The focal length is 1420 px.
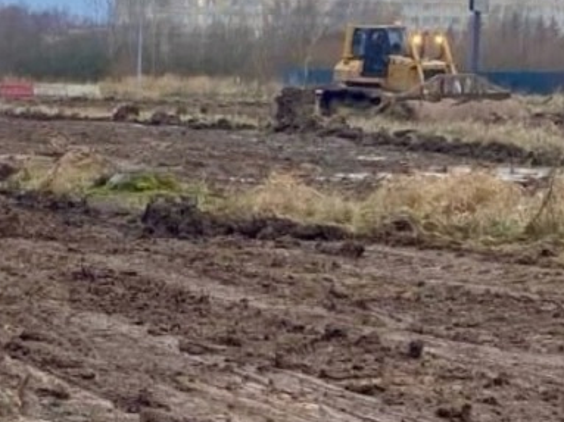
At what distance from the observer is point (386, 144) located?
27.1 meters

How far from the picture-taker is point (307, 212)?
50.5ft

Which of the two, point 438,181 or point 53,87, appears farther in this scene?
point 53,87

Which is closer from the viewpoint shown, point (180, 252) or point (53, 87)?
point (180, 252)

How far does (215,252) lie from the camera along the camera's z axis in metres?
13.2

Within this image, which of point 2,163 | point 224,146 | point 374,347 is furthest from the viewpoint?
point 224,146

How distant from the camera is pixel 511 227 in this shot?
1407 centimetres

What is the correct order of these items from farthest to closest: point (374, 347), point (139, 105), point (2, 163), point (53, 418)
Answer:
point (139, 105) → point (2, 163) → point (374, 347) → point (53, 418)

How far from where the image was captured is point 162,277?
11749 millimetres

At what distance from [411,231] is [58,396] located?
7.11 meters

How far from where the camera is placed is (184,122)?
3464cm

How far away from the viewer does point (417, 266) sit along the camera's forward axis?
12561 millimetres

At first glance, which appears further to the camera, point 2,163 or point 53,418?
point 2,163

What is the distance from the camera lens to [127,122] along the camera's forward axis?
3517cm

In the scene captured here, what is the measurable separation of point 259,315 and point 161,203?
5.57 meters

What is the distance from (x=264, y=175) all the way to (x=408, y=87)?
17.2 meters

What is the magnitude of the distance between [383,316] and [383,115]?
78.9 feet

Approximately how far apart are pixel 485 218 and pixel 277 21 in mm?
60596

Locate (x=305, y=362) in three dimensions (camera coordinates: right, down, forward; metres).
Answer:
(0.15, 0.94, 8.79)

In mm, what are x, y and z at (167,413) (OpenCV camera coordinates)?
(-595, 1060, 7349)

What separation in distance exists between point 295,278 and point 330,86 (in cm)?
2754

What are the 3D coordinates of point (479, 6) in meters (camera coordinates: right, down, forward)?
(7.01, -7.32, 52.35)

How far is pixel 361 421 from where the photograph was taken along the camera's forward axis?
743cm
